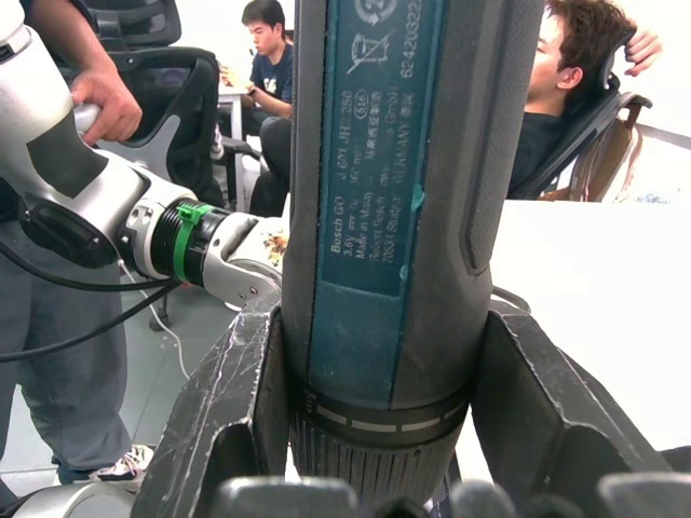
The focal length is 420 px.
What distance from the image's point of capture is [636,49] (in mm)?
947

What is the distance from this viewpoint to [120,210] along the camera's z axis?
27.7 centimetres

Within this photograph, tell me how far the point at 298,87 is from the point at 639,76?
122.1 centimetres

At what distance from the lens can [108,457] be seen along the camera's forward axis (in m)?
0.86

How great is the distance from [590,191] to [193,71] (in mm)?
1072

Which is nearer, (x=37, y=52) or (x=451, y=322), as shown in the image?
(x=451, y=322)

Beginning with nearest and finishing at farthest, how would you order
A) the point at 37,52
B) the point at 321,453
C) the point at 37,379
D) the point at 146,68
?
1. the point at 321,453
2. the point at 37,52
3. the point at 37,379
4. the point at 146,68

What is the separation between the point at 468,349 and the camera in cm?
7.3

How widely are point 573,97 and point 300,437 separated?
114.7 cm

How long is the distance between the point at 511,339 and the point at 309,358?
0.03m

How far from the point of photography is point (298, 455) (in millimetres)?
90

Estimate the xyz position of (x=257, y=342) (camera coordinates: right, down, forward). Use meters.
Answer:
(-0.014, 0.014, 0.067)

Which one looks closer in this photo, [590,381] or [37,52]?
[590,381]

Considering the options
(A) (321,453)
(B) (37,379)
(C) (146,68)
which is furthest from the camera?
(C) (146,68)

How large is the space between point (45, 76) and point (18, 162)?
0.174ft

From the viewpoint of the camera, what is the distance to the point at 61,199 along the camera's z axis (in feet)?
0.88

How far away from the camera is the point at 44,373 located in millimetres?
705

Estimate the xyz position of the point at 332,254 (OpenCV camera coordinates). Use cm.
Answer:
(-0.2, 0.0, 6.4)

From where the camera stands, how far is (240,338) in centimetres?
6.8

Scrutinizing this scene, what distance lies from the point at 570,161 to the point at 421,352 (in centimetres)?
111.2

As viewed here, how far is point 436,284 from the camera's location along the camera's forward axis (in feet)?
0.21

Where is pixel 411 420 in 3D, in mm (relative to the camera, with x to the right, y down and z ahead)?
(12, 29, 73)

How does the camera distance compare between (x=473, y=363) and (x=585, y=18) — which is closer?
(x=473, y=363)
